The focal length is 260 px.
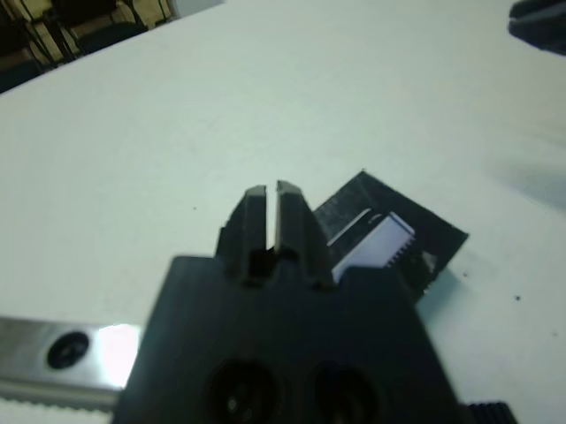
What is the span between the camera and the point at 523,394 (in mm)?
102

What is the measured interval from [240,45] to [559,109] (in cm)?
30.6

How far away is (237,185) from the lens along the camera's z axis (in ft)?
0.598

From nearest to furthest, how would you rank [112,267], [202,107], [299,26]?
[112,267] → [202,107] → [299,26]

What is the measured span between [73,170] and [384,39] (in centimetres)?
33.0

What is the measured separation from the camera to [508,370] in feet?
0.353

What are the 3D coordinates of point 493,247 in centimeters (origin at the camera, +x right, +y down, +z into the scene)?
(12.1, 1.8, 13.9)

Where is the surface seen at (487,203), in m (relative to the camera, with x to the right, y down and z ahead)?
(0.131, -0.006, 0.156)

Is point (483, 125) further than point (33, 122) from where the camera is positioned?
No

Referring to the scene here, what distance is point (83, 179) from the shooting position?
0.651 feet

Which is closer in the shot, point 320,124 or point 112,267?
point 112,267

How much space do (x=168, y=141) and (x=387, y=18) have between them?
12.03 inches

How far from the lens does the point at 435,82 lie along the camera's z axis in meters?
0.229

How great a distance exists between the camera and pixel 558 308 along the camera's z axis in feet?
0.387

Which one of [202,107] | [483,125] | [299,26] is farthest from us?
[299,26]

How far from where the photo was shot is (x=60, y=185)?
0.198 metres

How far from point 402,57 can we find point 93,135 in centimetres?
30.3

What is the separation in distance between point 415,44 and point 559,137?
163 mm

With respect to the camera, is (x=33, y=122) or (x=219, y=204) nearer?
(x=219, y=204)

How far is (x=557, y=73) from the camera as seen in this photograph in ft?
0.739

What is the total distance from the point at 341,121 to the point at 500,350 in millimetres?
172

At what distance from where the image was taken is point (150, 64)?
297 mm

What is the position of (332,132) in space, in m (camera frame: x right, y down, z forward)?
(0.049, -0.064, 0.204)
